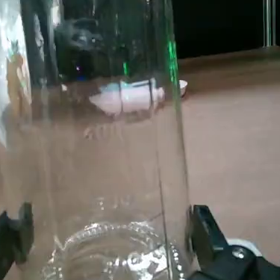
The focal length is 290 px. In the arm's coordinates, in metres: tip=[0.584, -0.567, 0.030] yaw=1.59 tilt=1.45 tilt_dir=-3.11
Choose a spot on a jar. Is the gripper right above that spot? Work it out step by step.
Jar: pixel (83, 103)
Going straight down, the gripper lands at: (119, 256)
Offset right in the image ≈ 0.002 m
Offset up in the image ≈ -0.026 m (measured in the arm's xy plane; from this camera angle, the point appears above the landing spot)
Image right, in the arm's axes = (cos(yaw), sin(yaw)) = (cos(1.59), sin(1.59)) = (-0.019, 1.000)
Image up, in the arm's axes = (-sin(yaw), cos(yaw)) = (-1.000, -0.019)
Move = offset right · image right + offset up · image up = 0.002 · (-0.019, 1.000) + (-0.026) · (-1.000, -0.019) = (0.026, 0.002) m
New position = tip + move = (0.584, -0.567) + (0.026, 0.002) = (0.610, -0.565) m
Length of the move = √(0.026² + 0.002²) = 0.026 m
Lined up (within 0.02 m)? 0.026 ≥ 0.02, so no
